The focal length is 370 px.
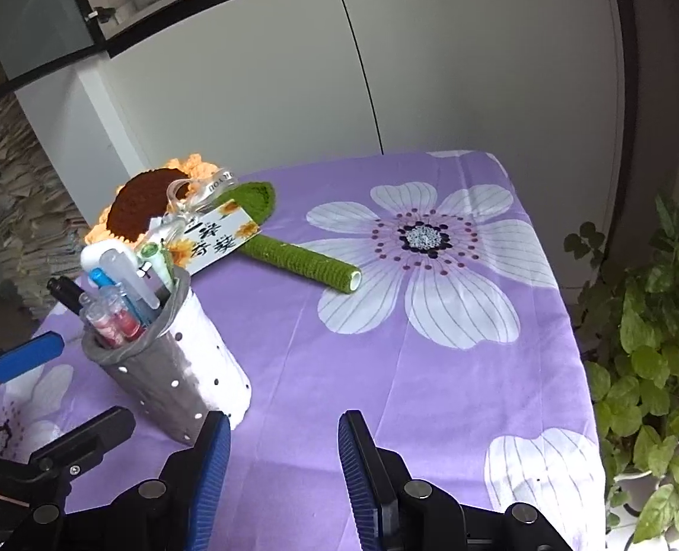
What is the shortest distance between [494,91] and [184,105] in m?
0.61

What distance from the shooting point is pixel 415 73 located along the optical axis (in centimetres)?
58.1

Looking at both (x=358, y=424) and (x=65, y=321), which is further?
(x=65, y=321)

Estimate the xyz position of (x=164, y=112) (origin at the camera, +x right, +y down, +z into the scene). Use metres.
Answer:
(-0.356, -0.366, 0.666)

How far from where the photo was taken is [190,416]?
0.18m

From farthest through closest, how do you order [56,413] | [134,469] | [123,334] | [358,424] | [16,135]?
1. [16,135]
2. [56,413]
3. [134,469]
4. [123,334]
5. [358,424]

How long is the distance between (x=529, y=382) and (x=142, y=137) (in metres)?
0.85

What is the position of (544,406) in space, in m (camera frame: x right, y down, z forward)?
(0.124, 0.071, 0.182)

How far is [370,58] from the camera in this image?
1.882ft

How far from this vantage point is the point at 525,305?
244mm

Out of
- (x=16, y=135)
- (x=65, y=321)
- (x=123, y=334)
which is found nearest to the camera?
(x=123, y=334)

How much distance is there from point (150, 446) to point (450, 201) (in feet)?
1.16

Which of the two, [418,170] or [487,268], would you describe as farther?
[418,170]

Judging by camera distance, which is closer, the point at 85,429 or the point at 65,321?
the point at 85,429

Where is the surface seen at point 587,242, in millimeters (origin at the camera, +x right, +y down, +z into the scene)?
(413, -70, 503)

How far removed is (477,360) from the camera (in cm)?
21.8

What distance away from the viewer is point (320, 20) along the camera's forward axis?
1.744 feet

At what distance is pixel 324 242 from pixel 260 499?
0.24 m

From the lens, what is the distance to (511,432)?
0.573 feet

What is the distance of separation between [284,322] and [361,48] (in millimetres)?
533

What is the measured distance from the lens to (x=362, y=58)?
1.888 feet

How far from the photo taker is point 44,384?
0.889ft

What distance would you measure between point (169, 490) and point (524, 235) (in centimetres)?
32.7
